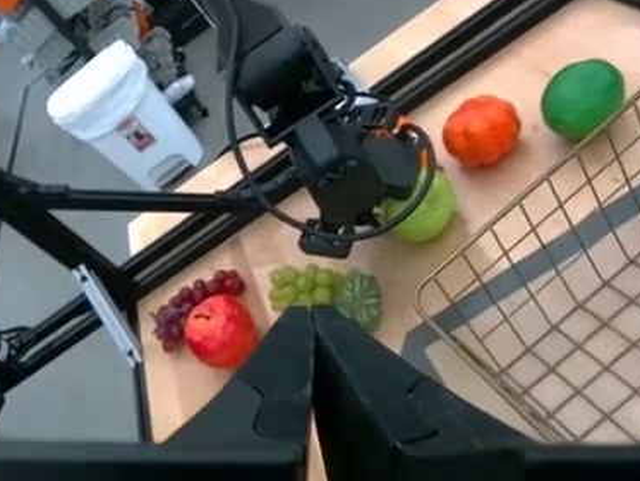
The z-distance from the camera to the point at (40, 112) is 13.0 ft.
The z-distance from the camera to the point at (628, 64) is 2.0 ft.
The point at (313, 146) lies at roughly 1.4 ft from the camera.
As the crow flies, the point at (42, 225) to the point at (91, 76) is 5.7 ft.
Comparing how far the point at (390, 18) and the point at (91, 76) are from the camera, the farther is the point at (390, 18).
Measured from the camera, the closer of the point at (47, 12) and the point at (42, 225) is the point at (42, 225).
